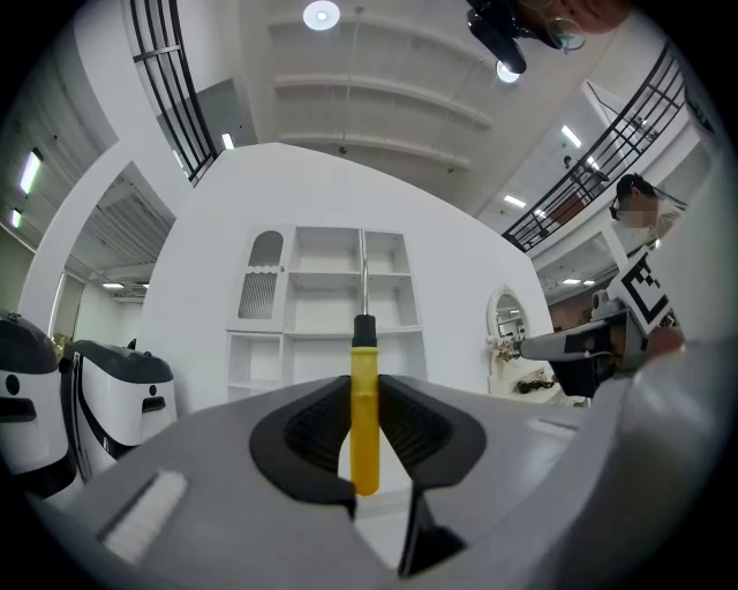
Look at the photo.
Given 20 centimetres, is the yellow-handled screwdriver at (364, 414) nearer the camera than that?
yes
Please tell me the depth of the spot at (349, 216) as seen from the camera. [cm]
roughly 137.8 centimetres
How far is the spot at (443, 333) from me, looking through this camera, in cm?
roughly 114.9 centimetres
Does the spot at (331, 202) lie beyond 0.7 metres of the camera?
yes
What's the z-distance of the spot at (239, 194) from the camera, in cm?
roughly 129.2 centimetres
